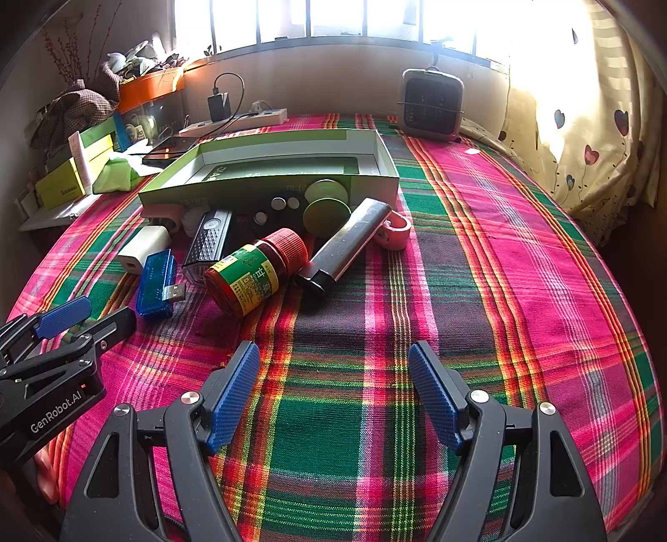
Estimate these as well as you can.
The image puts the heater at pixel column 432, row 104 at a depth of 14 inches.
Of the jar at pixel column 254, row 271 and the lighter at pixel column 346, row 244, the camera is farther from the lighter.
